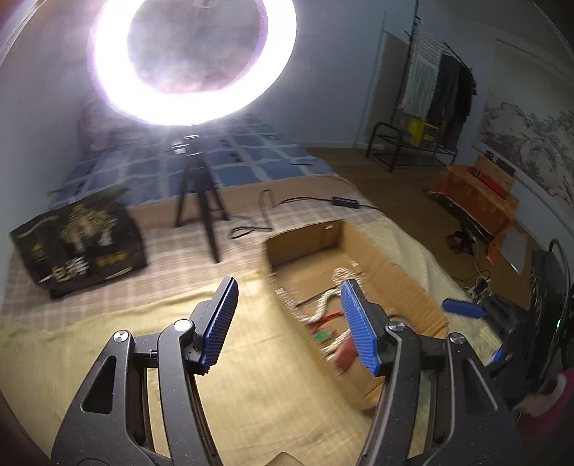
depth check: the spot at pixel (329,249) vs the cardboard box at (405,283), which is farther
the spot at pixel (329,249)

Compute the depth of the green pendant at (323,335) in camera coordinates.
about 26.7 cm

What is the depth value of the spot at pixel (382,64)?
about 157.3 cm

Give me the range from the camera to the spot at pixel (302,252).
about 37.0 cm

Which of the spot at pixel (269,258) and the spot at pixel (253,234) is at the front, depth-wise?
the spot at pixel (269,258)

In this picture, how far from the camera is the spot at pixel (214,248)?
about 35.4 cm

